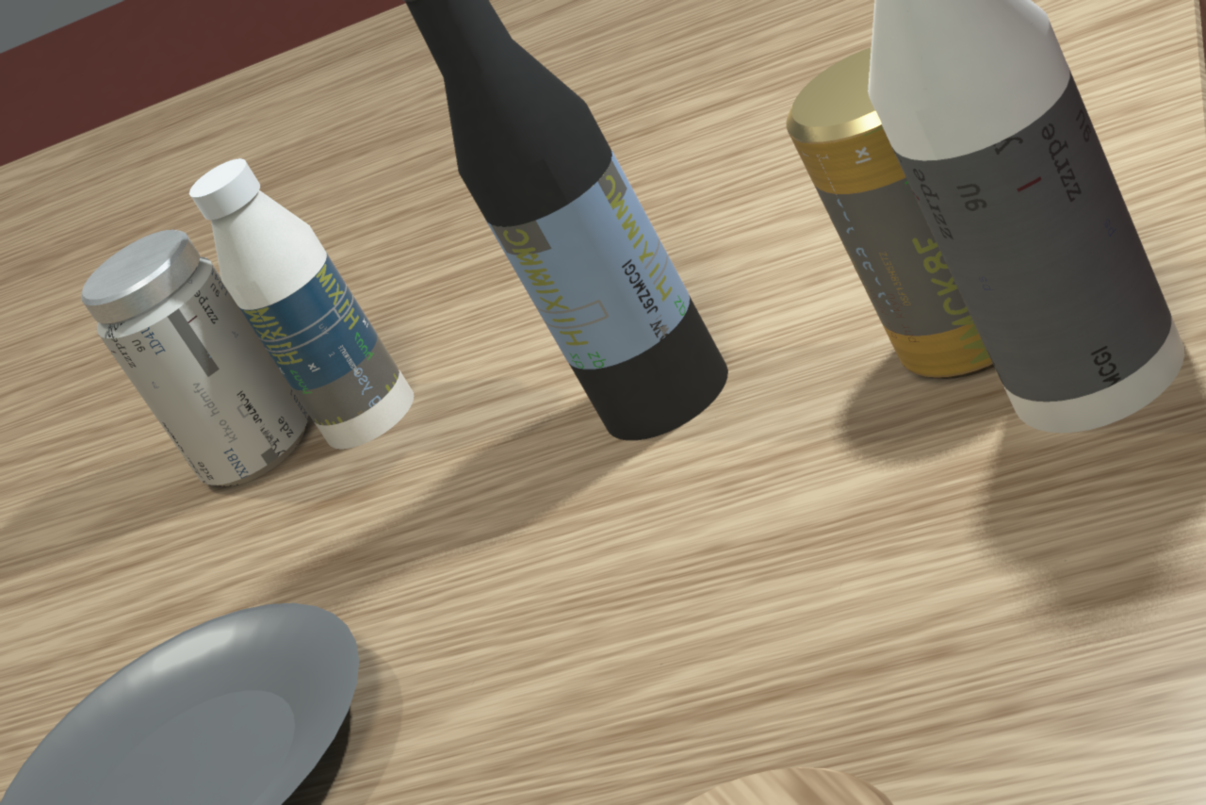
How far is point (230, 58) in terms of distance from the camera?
16.156 feet

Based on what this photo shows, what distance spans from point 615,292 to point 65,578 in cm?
35.9

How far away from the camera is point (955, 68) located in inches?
30.05

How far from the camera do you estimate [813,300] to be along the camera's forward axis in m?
1.01

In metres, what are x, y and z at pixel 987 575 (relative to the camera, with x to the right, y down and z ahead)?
(0.134, 0.060, 0.792)

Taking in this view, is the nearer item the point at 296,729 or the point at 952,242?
the point at 952,242

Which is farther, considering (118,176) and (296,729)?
(118,176)

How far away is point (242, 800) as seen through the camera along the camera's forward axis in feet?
2.91

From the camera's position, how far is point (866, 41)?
1.21 metres

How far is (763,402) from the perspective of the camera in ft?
3.13

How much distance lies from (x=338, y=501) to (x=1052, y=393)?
37.3 cm

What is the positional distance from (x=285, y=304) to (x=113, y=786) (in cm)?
24.2

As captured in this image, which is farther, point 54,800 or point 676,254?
point 676,254

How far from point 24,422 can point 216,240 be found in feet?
1.05

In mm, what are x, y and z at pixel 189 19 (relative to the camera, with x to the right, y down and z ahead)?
(-972, -901, 5337)

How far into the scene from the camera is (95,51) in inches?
216.49

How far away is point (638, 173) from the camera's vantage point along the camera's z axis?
120.3 cm
